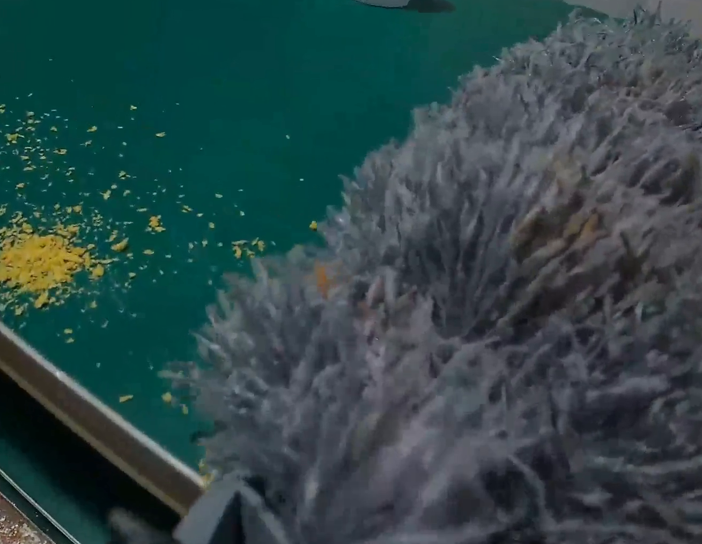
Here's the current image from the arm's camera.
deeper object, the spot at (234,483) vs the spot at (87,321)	The spot at (87,321).
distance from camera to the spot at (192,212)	182 mm.
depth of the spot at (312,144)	229 mm.
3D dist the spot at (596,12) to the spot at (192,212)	352 mm.
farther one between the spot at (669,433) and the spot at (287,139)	The spot at (287,139).
